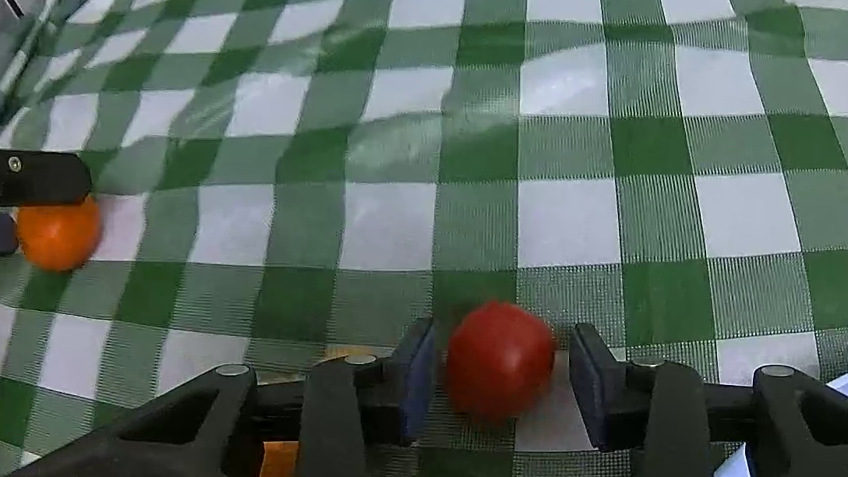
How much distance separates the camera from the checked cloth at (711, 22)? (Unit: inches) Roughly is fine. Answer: The checked cloth at (711, 22) appears at a camera distance of 9 inches.
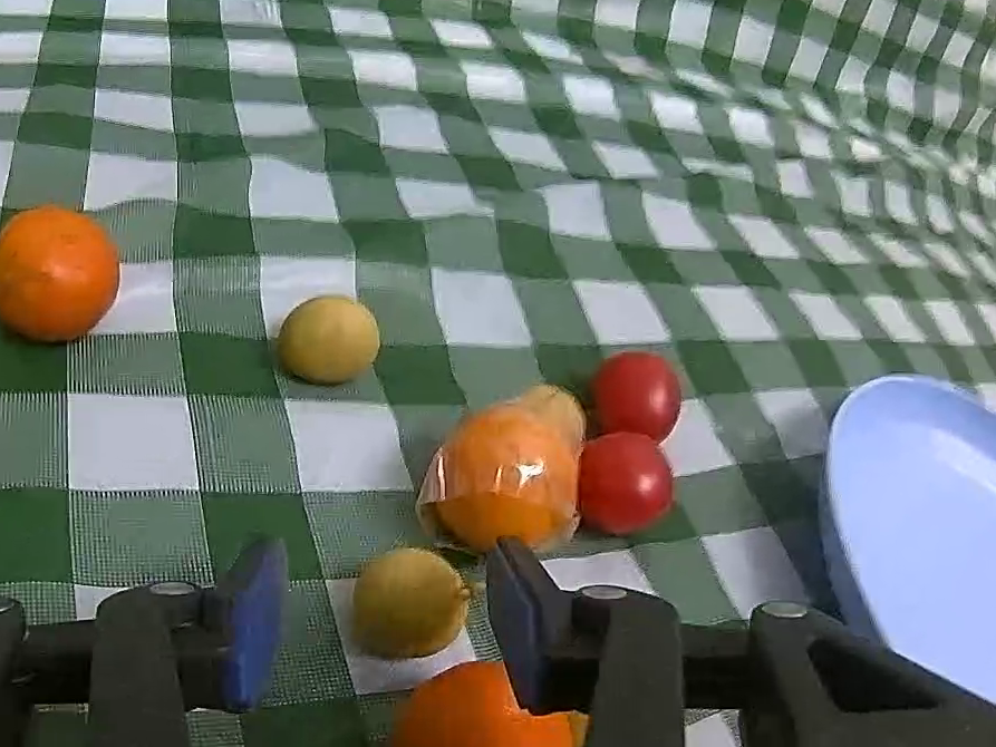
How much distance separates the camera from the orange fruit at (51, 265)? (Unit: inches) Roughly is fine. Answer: The orange fruit at (51, 265) appears at a camera distance of 8 inches.
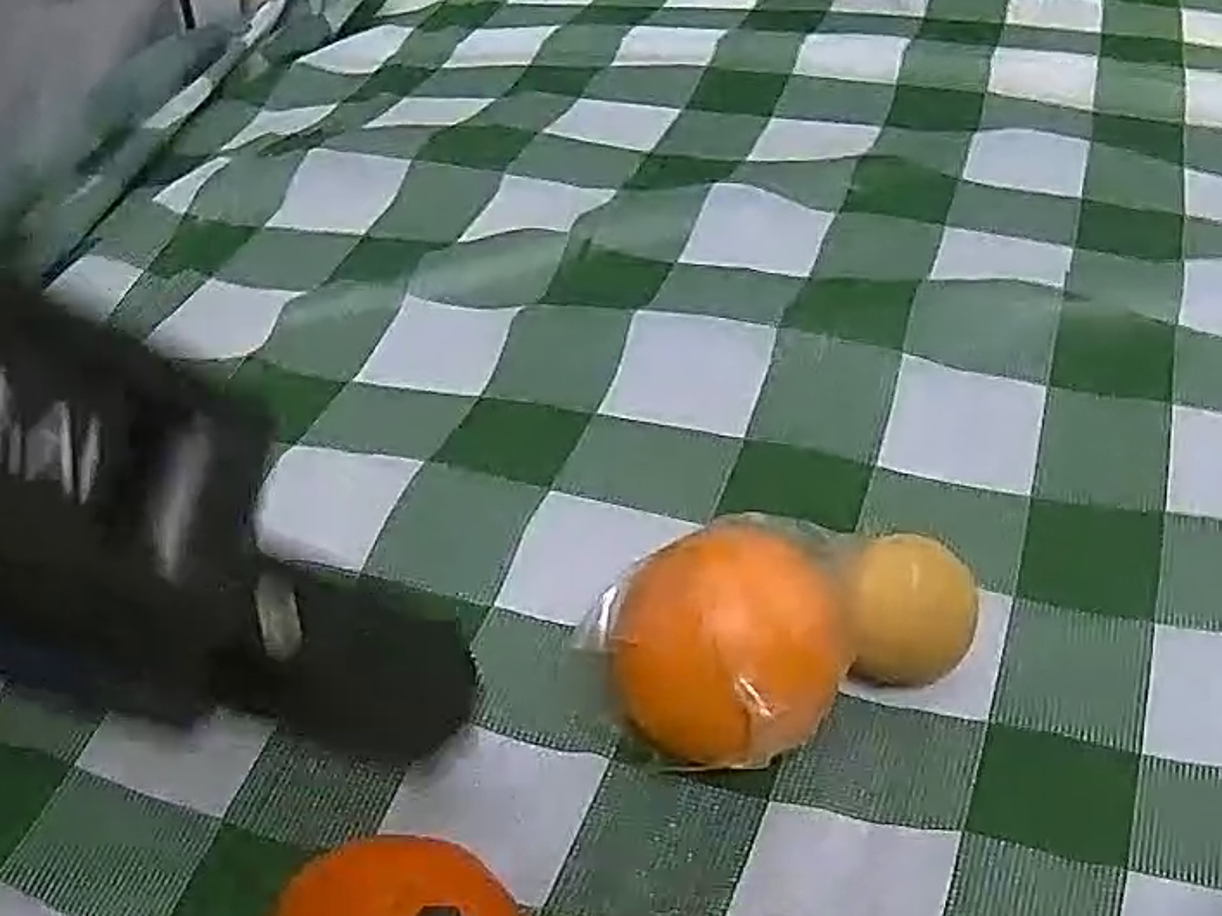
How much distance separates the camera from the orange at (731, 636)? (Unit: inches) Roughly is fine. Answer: The orange at (731, 636) appears at a camera distance of 8 inches.
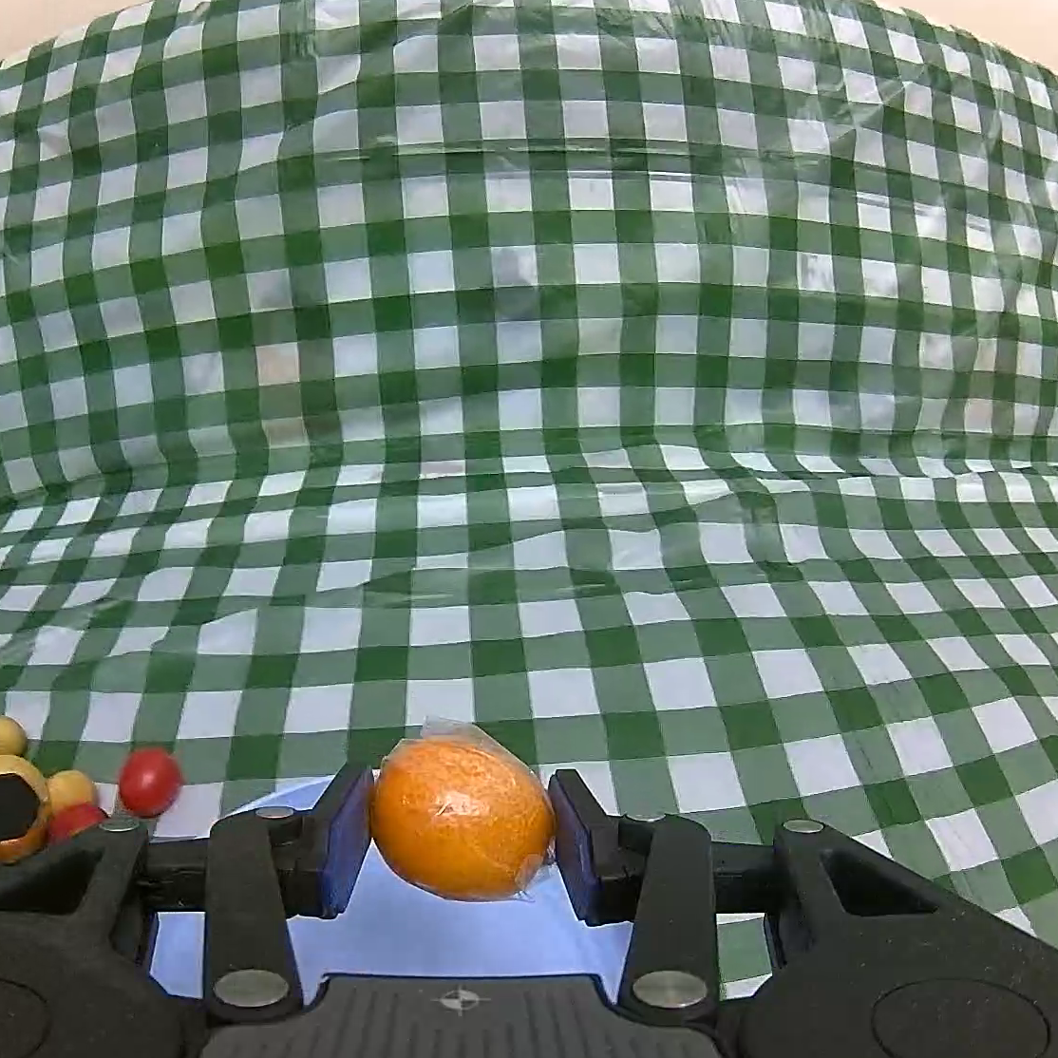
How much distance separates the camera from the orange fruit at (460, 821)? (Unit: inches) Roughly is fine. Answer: The orange fruit at (460, 821) appears at a camera distance of 5 inches.
